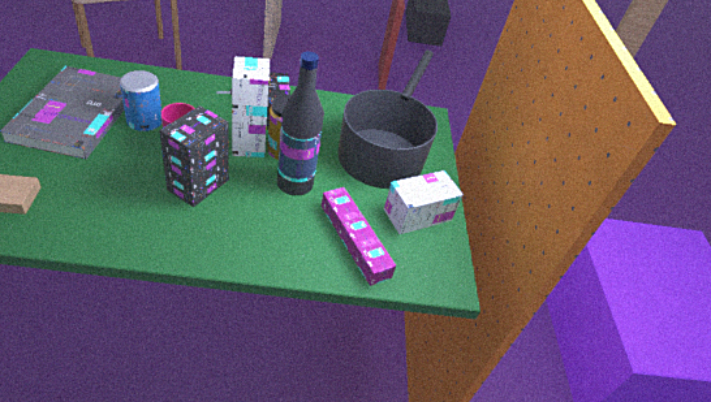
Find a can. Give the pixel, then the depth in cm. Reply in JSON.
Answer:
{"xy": [141, 100], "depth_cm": 105.6}

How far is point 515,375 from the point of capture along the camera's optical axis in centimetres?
177.8

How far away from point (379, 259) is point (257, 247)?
22.3 cm

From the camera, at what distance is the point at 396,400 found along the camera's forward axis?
1654mm

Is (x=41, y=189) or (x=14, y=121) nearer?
(x=41, y=189)

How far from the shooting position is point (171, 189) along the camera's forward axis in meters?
1.004

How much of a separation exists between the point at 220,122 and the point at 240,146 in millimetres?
150

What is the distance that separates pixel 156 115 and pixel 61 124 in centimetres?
18.4

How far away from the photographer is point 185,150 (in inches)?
35.35

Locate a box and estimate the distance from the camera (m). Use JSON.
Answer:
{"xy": [195, 155], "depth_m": 0.918}

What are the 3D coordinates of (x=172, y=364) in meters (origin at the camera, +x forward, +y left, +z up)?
(1.611, 0.555, -0.495)

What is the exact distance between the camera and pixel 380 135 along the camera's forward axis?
123.0 cm

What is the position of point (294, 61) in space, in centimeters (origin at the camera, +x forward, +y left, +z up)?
(284.0, 33.3, 76.0)

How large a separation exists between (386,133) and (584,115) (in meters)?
0.520

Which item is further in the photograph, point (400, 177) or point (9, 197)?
point (400, 177)

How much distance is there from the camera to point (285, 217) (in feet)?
3.343

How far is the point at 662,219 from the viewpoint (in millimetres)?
2434

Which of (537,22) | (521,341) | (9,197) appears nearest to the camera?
(9,197)

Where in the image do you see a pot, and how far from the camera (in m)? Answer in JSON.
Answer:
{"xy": [387, 129], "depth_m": 1.241}

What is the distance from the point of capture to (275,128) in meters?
1.060
